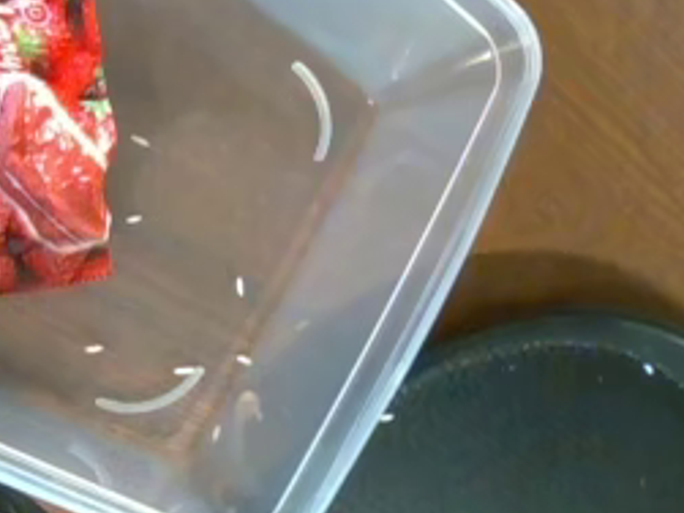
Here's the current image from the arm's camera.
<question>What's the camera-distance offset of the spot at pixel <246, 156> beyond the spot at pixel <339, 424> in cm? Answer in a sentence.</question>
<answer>The difference in camera distance, the spot at pixel <246, 156> minus the spot at pixel <339, 424>, is 8.8 centimetres.</answer>
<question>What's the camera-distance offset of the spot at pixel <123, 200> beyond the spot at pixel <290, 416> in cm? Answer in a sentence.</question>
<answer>The difference in camera distance, the spot at pixel <123, 200> minus the spot at pixel <290, 416>, is 4.4 centimetres.</answer>
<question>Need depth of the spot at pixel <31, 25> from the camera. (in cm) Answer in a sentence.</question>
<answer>The camera sees the spot at pixel <31, 25> at a depth of 29.9 centimetres.</answer>
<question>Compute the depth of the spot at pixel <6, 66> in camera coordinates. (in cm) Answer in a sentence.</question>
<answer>The photo places the spot at pixel <6, 66> at a depth of 29.7 centimetres.</answer>
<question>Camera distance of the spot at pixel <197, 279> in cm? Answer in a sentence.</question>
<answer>Along the camera's viewing axis, the spot at pixel <197, 279> is 33.1 centimetres out.</answer>
